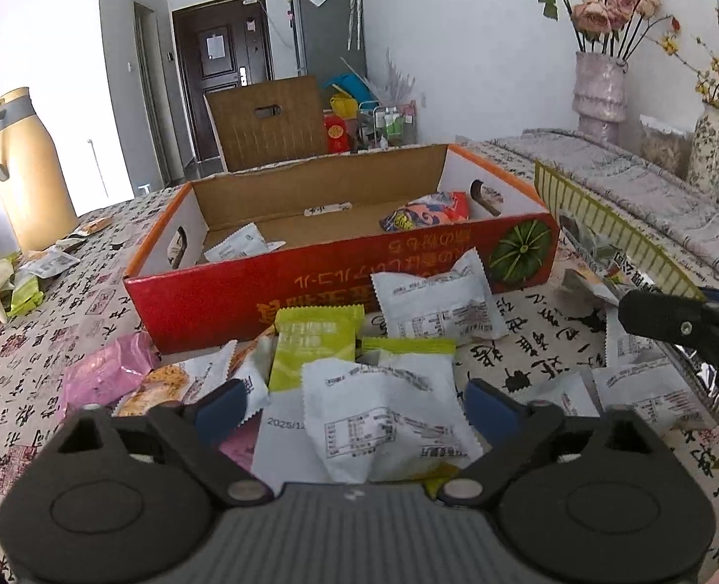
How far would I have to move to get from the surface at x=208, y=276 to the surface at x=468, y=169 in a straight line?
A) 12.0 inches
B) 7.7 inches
A
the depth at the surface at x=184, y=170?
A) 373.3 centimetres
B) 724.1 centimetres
A
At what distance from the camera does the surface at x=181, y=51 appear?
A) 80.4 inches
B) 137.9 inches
B
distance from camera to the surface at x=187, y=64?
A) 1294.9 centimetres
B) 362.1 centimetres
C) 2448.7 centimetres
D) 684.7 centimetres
B
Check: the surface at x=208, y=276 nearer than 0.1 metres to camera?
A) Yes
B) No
B
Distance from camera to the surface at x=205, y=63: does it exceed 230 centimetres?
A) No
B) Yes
B
